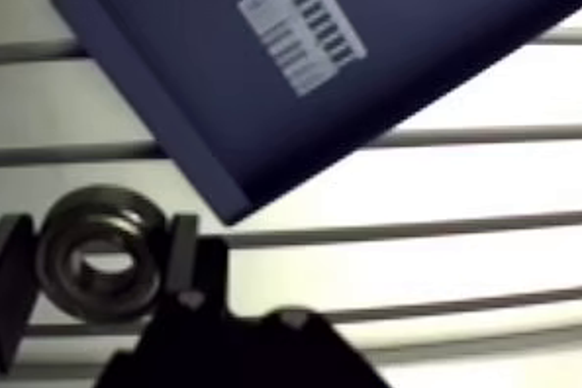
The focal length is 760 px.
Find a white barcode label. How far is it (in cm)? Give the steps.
Location: (294, 16)
Edge pixels: (268, 50), (337, 6)
Apparent span = sqrt((337 - 268)^2 + (50 - 6)^2) = 82 px
Physical span ≈ 3.5 cm
Distance from the camera = focal length * physical span / apparent span = 760 * 3.5 / 82 = 32.4 cm
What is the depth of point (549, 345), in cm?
39.6
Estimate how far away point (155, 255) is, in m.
0.174
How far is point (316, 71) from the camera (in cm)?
32.4
